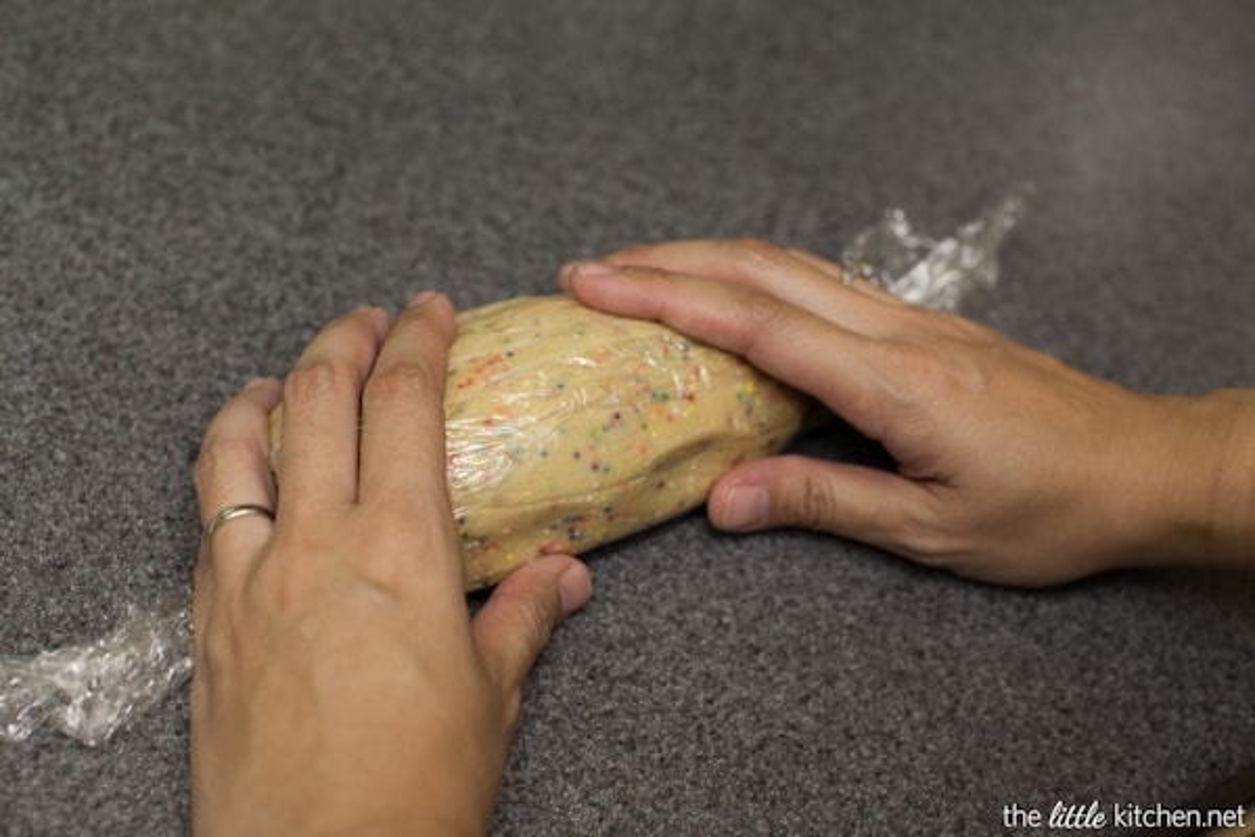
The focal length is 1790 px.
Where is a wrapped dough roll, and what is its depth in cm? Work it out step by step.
Pixel: (588, 430)
Edges: (275, 463), (797, 396)
Apparent span = sqrt((797 - 275)**2 + (463 - 396)**2) = 526 px
Actual span ~ 13.5 cm
Distance = focal length * actual span / apparent span = 1790 * 13.5 / 526 = 45.9 cm
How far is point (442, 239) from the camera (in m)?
0.548
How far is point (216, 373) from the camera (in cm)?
50.0
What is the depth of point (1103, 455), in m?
0.486
